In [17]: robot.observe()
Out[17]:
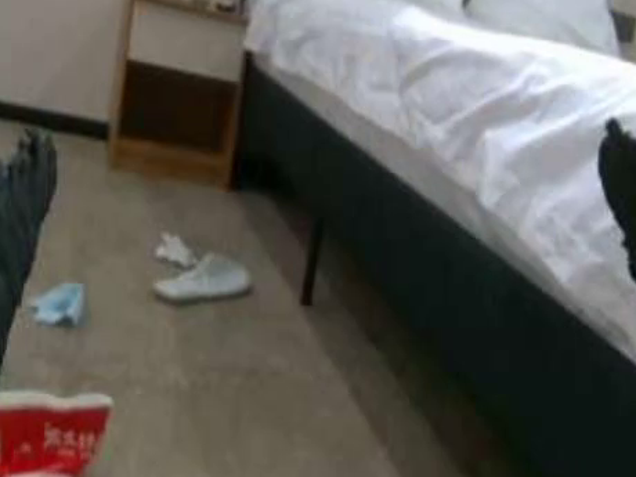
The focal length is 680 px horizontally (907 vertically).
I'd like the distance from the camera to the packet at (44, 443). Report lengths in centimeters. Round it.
87 centimetres

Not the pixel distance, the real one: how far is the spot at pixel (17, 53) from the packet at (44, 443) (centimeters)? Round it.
167 centimetres

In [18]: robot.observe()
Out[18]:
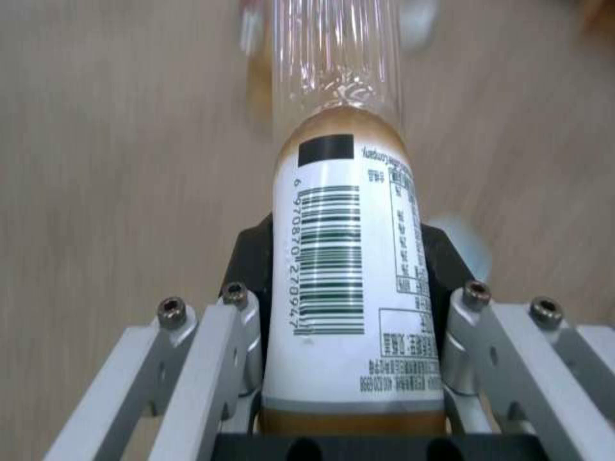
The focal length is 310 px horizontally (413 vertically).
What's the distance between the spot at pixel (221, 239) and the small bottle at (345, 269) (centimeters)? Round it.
29 centimetres

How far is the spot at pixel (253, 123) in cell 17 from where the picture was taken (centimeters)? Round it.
225 centimetres

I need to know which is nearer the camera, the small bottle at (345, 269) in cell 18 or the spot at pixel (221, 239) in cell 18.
the small bottle at (345, 269) in cell 18

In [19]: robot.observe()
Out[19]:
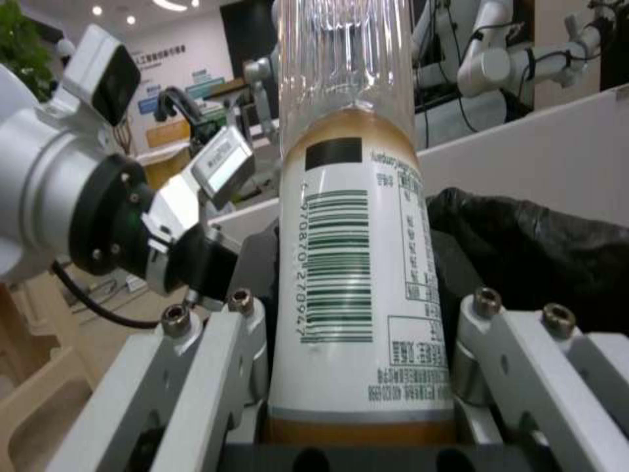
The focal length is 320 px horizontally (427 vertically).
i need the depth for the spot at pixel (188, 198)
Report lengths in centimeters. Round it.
23 centimetres

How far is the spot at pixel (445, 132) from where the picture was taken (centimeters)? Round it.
116 centimetres

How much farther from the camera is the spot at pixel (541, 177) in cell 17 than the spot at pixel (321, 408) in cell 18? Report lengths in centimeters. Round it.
77 centimetres

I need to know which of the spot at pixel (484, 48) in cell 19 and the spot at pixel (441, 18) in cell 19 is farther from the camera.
the spot at pixel (441, 18) in cell 19

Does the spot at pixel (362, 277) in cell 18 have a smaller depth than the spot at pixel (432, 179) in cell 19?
yes

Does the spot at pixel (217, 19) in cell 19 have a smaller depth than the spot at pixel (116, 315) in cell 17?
no

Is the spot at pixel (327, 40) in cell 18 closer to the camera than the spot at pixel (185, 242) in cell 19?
yes

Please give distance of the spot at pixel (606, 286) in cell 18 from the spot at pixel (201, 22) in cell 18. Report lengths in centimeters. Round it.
72 centimetres

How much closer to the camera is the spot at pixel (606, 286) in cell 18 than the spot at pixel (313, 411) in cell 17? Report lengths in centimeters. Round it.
84 centimetres

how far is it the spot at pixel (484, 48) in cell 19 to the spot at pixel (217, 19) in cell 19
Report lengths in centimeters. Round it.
508 centimetres

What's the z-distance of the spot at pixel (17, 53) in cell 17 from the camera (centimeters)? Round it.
224 centimetres

